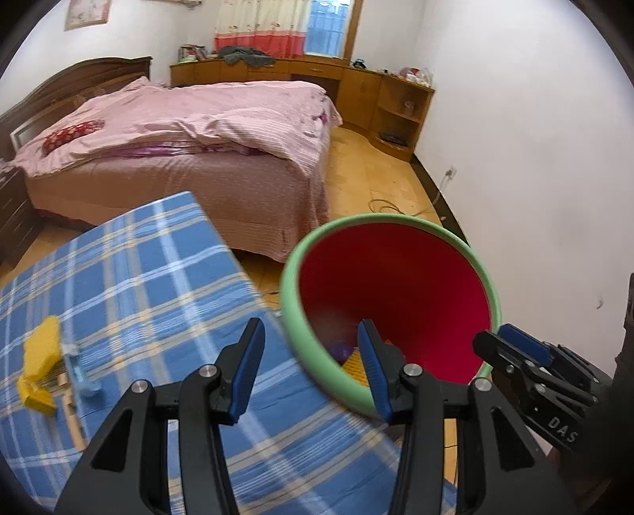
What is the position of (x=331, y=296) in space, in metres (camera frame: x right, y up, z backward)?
(0.024, -0.048, -0.332)

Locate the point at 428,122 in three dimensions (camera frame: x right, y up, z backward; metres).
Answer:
(1.008, 1.224, -1.715)

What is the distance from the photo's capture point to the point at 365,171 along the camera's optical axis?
5.902 feet

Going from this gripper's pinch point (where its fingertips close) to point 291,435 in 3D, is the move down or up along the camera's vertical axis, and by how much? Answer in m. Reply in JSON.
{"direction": "down", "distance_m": 0.089}

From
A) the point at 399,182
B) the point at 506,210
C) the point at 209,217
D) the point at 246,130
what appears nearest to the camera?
the point at 246,130

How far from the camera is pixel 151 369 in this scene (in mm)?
154

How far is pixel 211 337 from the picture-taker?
0.611ft

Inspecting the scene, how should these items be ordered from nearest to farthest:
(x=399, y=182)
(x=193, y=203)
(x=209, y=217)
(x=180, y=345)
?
(x=180, y=345)
(x=193, y=203)
(x=209, y=217)
(x=399, y=182)

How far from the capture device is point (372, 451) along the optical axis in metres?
0.136

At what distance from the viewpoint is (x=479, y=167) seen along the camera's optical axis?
1.072 metres

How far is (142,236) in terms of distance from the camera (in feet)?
0.826

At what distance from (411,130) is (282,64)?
1.653 m

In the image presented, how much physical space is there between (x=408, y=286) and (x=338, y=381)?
23.1 centimetres

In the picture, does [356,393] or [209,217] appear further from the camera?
[209,217]

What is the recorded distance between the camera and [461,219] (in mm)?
1238

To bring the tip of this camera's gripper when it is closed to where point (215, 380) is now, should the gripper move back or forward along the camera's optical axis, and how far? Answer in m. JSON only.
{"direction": "back", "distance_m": 0.062}

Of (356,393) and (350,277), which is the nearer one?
(356,393)

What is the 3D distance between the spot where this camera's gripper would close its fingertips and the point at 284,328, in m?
0.071

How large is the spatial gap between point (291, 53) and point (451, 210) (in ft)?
8.710

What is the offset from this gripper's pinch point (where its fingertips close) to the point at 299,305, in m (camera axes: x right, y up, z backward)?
(-0.011, 0.001, -0.060)

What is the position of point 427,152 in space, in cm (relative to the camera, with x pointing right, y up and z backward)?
(95.7, 92.1, -174.9)

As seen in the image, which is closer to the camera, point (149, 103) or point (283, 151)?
point (283, 151)

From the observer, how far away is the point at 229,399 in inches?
2.49

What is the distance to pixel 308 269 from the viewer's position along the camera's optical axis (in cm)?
25.1

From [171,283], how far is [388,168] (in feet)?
6.774

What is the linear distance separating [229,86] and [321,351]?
6.826ft

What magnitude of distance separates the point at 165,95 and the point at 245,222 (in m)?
1.672
